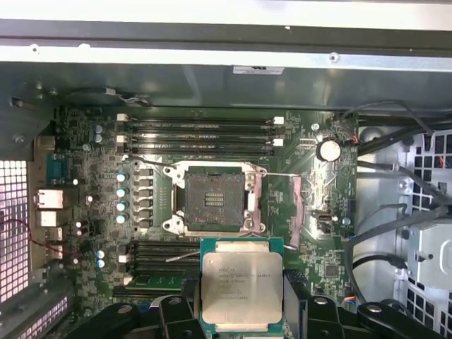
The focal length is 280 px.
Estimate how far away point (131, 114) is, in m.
0.278
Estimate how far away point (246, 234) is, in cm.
28.3
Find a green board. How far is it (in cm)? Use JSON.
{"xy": [85, 141], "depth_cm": 28.1}
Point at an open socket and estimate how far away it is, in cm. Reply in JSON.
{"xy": [212, 198], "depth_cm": 28.1}
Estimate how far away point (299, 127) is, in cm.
28.1
